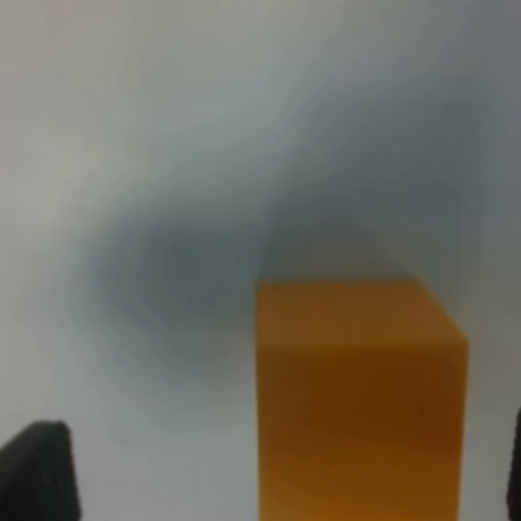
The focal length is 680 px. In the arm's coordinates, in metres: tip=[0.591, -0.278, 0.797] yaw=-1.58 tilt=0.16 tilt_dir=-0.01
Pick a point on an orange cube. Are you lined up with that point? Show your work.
Orange cube: pixel (358, 401)
Spot straight below the gripper: (283, 424)
Error right in the picture ≈ 0.014 m
Error up in the picture ≈ 0.005 m
Picture right, in the arm's axes = (cos(yaw), sin(yaw)) = (cos(-1.58), sin(-1.58)) = (-0.009, -1.000)
Picture up, in the arm's axes = (-sin(yaw), cos(yaw)) = (1.000, -0.009)
Move = error right × picture right + error up × picture up = 0.014 × (-0.009, -1.000) + 0.005 × (1.000, -0.009) = (0.005, -0.014) m
New position = tip + move = (0.591, -0.278) + (0.005, -0.014) = (0.596, -0.292) m
Distance to move = √(0.005² + (-0.014)²) = 0.015 m
Lined up (within 0.02 m)? 0.015 < 0.02, so yes
